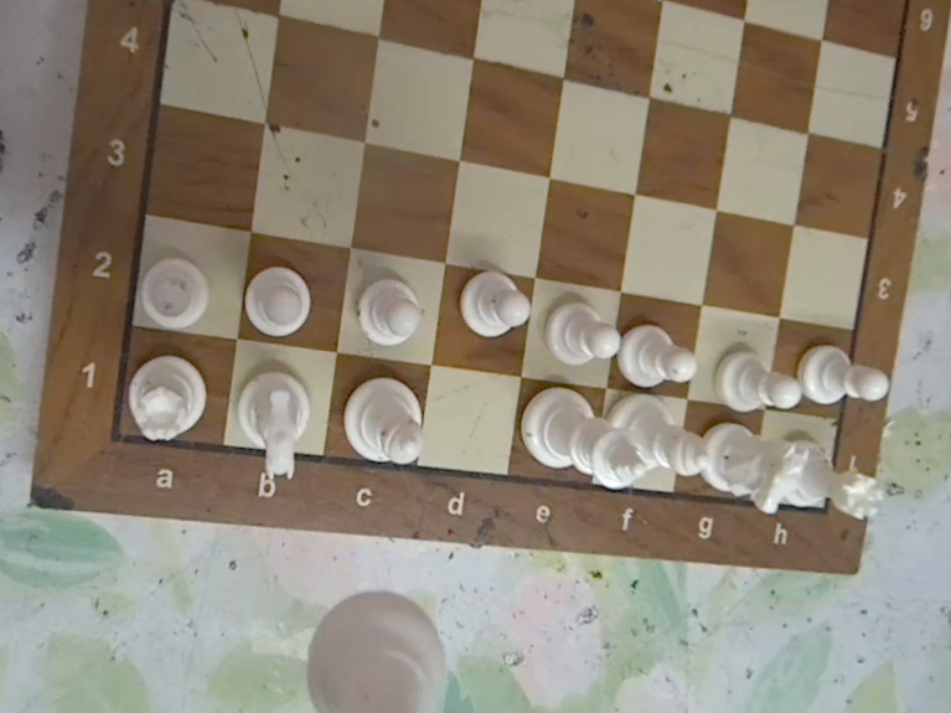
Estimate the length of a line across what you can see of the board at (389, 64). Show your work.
Real span ≈ 23.8 cm
Endpoints: (87, 29), (930, 129)
Apparent span = √((930 − 87)² + (129 − 29)²) = 849 px
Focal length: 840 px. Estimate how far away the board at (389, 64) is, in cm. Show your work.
Depth = focal length × real span / apparent span = 840 × 23.8 / 849 = 23.5 cm
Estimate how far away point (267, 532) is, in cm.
23.1
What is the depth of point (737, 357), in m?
0.236
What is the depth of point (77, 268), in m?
0.201
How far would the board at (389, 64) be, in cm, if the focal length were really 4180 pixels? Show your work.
Depth = focal length × real span / apparent span = 4180 × 23.8 / 849 = 117.2 cm
